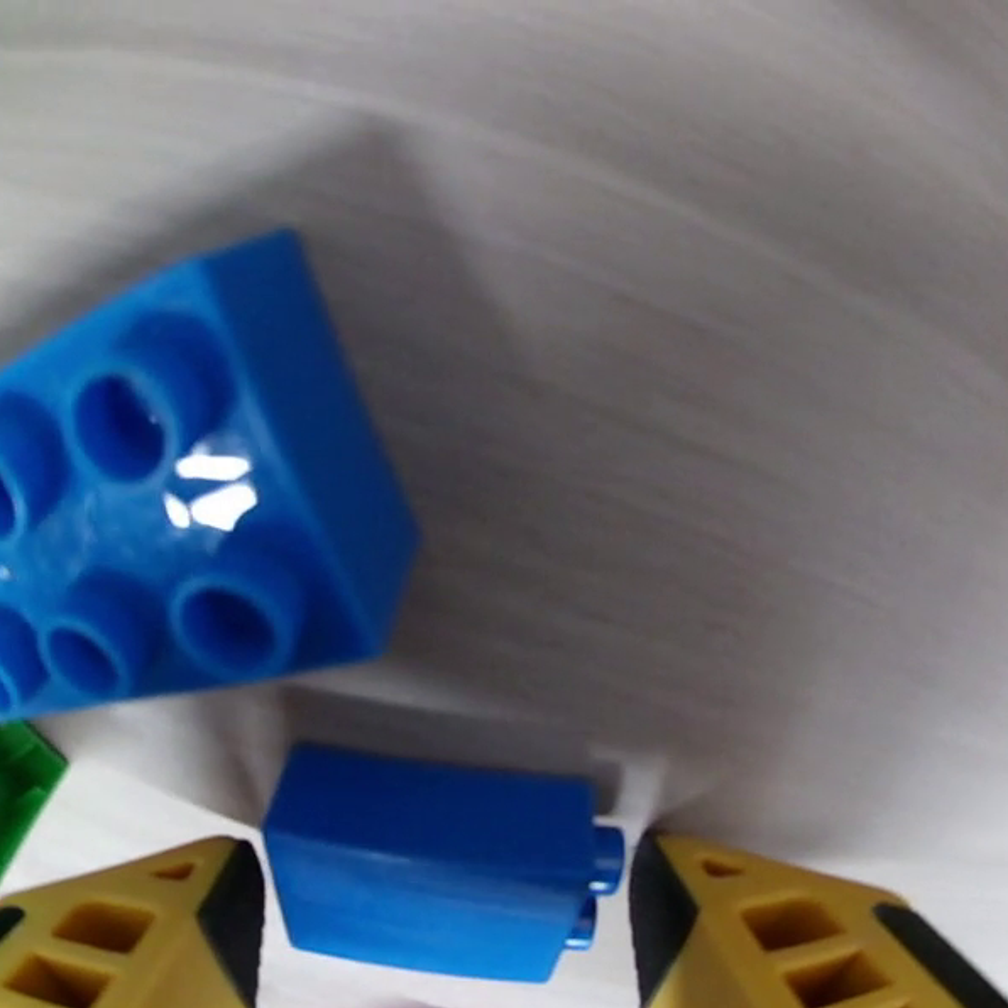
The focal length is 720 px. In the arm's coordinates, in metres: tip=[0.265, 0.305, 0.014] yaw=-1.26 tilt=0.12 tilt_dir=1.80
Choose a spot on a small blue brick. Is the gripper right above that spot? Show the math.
Small blue brick: at (430, 856)
Spot straight below the gripper: (473, 874)
Gap right in the picture ≈ -0.003 m
Gap up in the picture ≈ 0.019 m
Picture right, in the arm's axes = (cos(yaw), sin(yaw)) = (cos(-1.26), sin(-1.26)) = (0.306, -0.952)
Picture up, in the arm's axes = (-sin(yaw), cos(yaw)) = (0.952, 0.306)
Move = gap right × picture right + gap up × picture up = -0.003 × (0.306, -0.952) + 0.019 × (0.952, 0.306) = (0.017, 0.009) m
Target = tip + move = (0.265, 0.305) + (0.017, 0.009) = (0.282, 0.314) m
Distance to move = √(0.017² + 0.009²) = 0.019 m
Lined up (within 0.02 m)? 0.019 < 0.02, so yes
